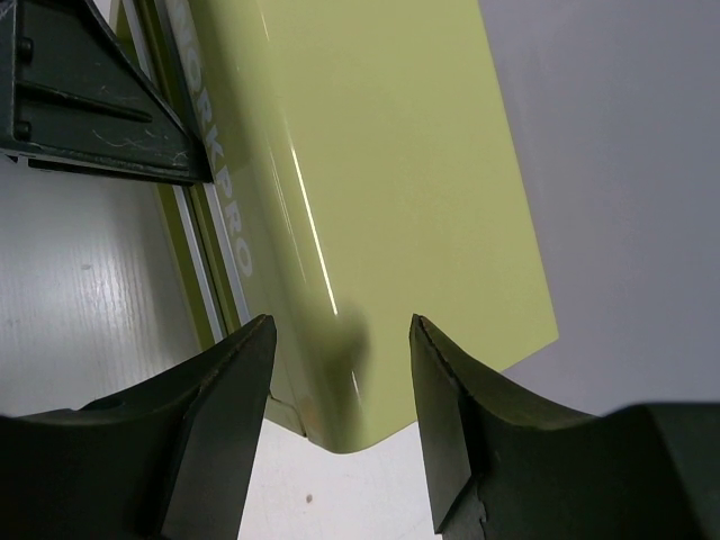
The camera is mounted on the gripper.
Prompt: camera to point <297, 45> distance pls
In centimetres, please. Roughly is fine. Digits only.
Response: 17

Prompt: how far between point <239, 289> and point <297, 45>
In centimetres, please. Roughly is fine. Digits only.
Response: 11

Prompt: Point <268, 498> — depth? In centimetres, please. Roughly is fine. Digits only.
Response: 35

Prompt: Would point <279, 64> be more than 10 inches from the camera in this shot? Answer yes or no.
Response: No.

